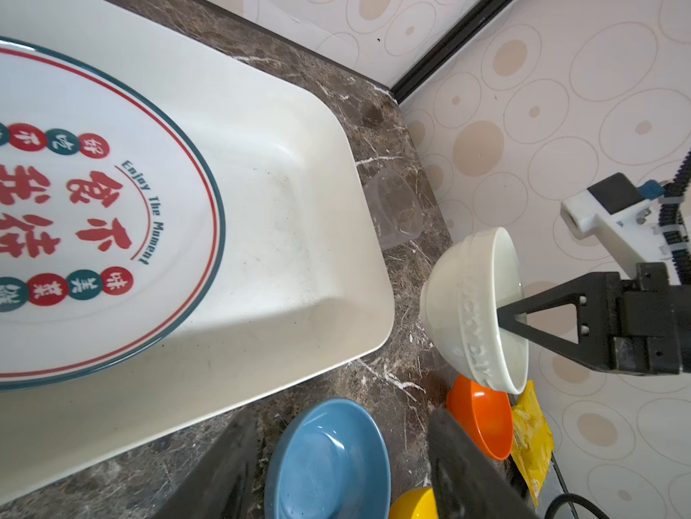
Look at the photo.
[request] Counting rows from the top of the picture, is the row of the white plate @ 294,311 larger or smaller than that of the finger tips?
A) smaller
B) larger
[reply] A) smaller
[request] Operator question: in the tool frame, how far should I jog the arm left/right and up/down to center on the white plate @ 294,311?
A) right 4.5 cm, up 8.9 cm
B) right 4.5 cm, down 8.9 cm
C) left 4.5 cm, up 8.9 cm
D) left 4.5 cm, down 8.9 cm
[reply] D) left 4.5 cm, down 8.9 cm
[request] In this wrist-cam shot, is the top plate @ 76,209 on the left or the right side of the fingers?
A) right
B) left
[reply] B) left
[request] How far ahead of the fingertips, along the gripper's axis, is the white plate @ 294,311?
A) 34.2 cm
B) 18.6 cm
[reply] B) 18.6 cm
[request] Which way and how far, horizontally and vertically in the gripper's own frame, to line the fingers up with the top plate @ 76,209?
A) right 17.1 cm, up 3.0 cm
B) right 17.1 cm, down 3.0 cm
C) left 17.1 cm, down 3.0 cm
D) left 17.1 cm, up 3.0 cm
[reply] D) left 17.1 cm, up 3.0 cm
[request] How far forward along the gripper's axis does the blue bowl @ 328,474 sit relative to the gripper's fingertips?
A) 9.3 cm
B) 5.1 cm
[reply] A) 9.3 cm
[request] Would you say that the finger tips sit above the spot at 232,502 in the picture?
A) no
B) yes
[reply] B) yes
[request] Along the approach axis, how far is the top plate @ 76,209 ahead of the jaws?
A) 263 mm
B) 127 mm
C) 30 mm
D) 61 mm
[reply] B) 127 mm
